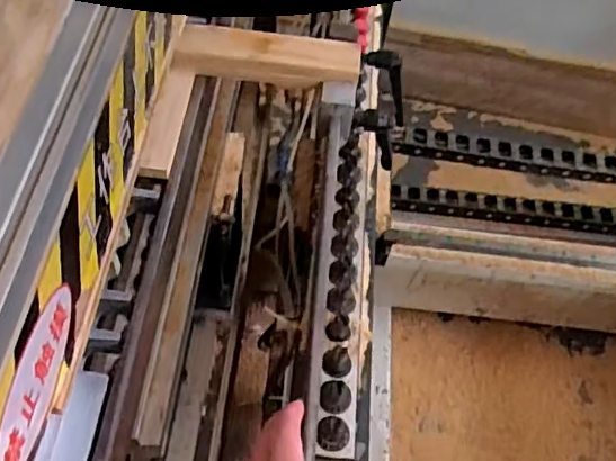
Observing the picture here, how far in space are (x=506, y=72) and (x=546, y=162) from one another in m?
0.495

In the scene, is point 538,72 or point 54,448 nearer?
point 54,448

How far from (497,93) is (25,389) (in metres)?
1.670

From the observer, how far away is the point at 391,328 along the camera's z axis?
145.0cm

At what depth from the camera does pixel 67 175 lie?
0.323 m

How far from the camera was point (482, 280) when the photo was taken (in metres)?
1.288

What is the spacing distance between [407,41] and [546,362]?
0.876 m

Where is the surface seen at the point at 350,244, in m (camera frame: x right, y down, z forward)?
(0.043, 0.014, 0.649)

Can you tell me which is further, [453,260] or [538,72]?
[538,72]

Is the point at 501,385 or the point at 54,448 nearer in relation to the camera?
the point at 54,448

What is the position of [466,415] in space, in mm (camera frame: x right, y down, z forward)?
(343, 401, 1396)

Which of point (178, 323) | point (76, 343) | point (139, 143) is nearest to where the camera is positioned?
point (76, 343)

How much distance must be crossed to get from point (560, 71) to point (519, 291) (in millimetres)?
695

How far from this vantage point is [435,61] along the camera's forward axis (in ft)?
5.714

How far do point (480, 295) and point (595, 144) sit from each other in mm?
714

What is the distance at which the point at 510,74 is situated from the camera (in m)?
1.734

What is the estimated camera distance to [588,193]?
1.637m

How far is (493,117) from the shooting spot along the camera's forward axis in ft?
5.981

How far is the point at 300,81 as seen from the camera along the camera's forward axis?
0.603 m

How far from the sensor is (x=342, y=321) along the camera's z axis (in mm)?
602

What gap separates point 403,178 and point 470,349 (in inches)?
19.40

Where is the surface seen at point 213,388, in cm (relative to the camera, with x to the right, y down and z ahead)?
(-13.5, 22.5, 91.1)

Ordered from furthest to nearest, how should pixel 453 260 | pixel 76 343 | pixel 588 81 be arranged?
1. pixel 588 81
2. pixel 453 260
3. pixel 76 343
